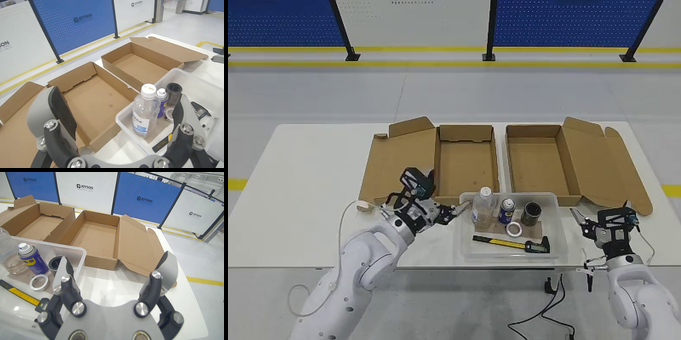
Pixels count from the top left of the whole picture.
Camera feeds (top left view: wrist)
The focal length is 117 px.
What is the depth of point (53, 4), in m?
1.798
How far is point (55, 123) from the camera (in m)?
0.086
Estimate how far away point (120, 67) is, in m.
0.601
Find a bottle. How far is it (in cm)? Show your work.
Pixel: (144, 113)
Edge pixels: (132, 106), (158, 113)
Span in the image = √((158 - 132)² + (113 - 106)²) = 27 px
True span ≈ 6.1 cm
Depth = focal length × true span / span in the image = 117 × 6.1 / 27 = 26.4 cm
